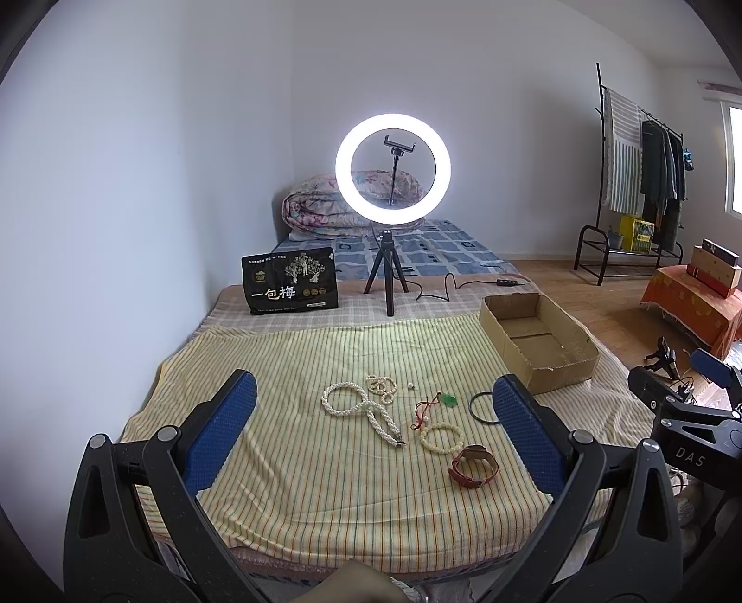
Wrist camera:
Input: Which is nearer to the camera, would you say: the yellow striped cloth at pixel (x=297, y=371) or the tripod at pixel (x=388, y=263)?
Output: The yellow striped cloth is in front.
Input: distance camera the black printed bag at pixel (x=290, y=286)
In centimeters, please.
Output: Estimated at 66.6 centimeters.
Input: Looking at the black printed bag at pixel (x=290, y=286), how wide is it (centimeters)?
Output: 14.5 centimeters
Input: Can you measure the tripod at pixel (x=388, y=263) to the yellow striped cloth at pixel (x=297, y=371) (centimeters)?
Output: ~33.2 centimeters
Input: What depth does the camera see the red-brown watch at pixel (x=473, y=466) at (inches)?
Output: 11.7 inches or so.
